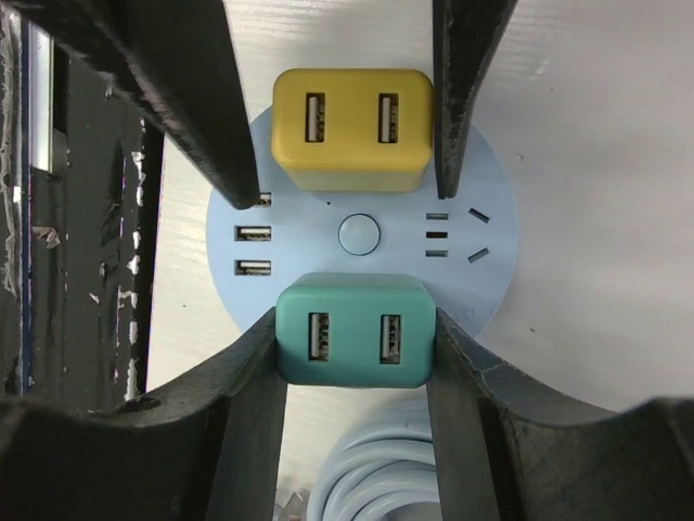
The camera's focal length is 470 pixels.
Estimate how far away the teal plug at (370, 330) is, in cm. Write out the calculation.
Real span: about 3.9 cm
Edge pixels: (275, 330), (434, 330)
Apparent span = 434 - 275 = 159 px
Distance = focal length * real span / apparent span = 470 * 3.9 / 159 = 11.5 cm
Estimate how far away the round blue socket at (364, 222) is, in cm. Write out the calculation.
Real span: about 10.6 cm
Edge pixels: (208, 218), (516, 227)
Apparent span = sqrt((516 - 208)^2 + (227 - 218)^2) = 308 px
Distance = focal length * real span / apparent span = 470 * 10.6 / 308 = 16.2 cm
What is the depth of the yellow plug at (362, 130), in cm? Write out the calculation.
Real span: about 3.9 cm
Edge pixels: (271, 130), (431, 130)
Apparent span = 431 - 271 = 160 px
Distance = focal length * real span / apparent span = 470 * 3.9 / 160 = 11.5 cm
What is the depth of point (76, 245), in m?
0.224
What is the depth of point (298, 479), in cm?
22.7
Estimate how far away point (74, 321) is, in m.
0.232
